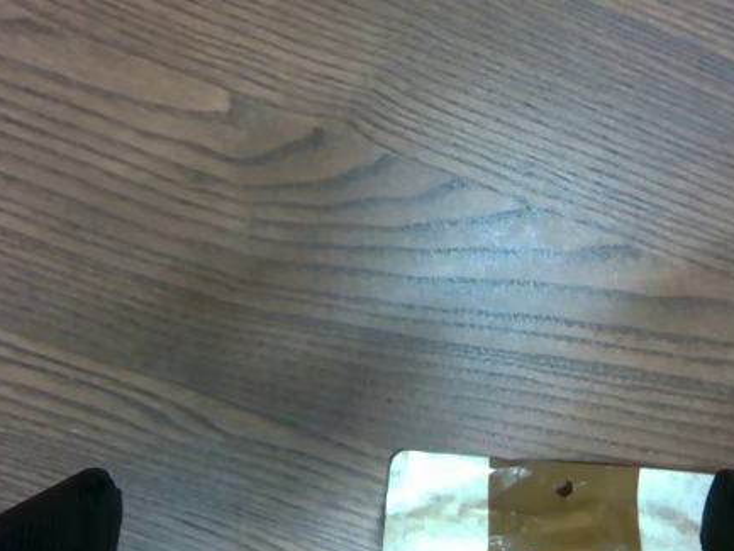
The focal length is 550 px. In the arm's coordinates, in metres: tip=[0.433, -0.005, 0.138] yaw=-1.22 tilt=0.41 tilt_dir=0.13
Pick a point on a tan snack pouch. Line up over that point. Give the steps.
Tan snack pouch: at (516, 533)
Spot straight below the gripper: (370, 364)
Gap right in the picture ≈ 0.068 m
Gap up in the picture ≈ -0.079 m
Picture right, in the arm's axes = (cos(yaw), sin(yaw)) = (cos(-1.22), sin(-1.22)) = (0.344, -0.939)
Picture up, in the arm's axes = (-sin(yaw), cos(yaw)) = (0.939, 0.344)
Move = gap right × picture right + gap up × picture up = 0.068 × (0.344, -0.939) + (-0.079) × (0.939, 0.344) = (-0.051, -0.091) m
New position = tip + move = (0.433, -0.005) + (-0.051, -0.091) = (0.382, -0.096) m
Length of the move = √((-0.051)² + (-0.091)²) = 0.104 m
Lined up before the move (within 0.02 m)? 0.104 ≥ 0.02, so no
